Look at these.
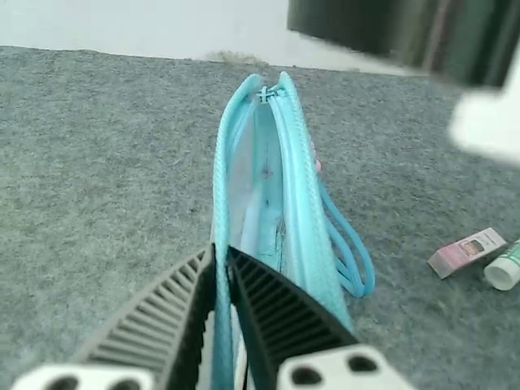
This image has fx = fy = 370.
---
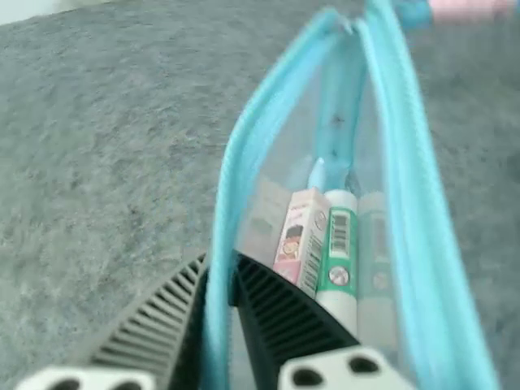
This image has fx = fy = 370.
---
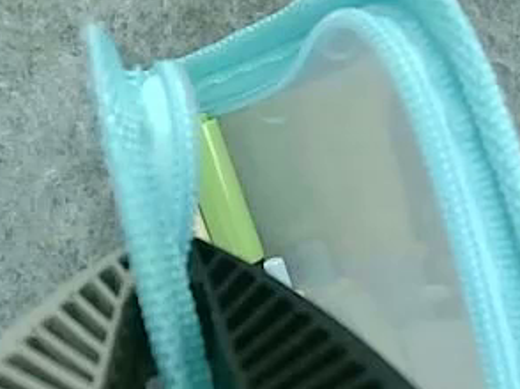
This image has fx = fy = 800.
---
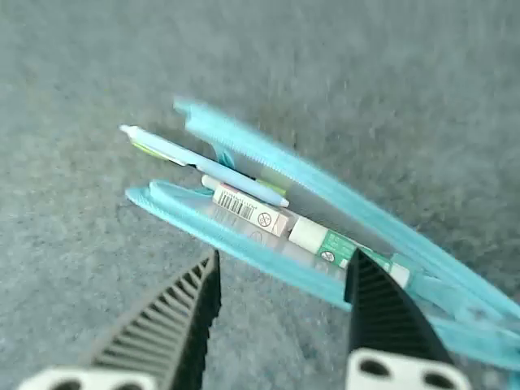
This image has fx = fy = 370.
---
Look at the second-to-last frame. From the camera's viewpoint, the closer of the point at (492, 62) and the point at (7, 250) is the point at (7, 250).
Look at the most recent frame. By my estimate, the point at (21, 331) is 286 mm from the camera.
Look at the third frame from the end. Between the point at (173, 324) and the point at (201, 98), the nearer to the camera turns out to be the point at (173, 324).
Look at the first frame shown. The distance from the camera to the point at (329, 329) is 91 mm.
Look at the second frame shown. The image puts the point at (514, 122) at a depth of 224 mm.
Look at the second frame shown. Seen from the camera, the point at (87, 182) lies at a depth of 211 mm.
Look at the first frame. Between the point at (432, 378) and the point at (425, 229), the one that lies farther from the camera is the point at (425, 229).
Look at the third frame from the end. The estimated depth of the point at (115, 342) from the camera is 84 mm.
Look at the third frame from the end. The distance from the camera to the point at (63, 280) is 186 mm.
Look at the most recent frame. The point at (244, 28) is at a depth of 287 mm.
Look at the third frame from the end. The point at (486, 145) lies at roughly 218 mm from the camera.
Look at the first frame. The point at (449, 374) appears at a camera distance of 287 mm.
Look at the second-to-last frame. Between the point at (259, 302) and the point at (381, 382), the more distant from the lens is the point at (259, 302).
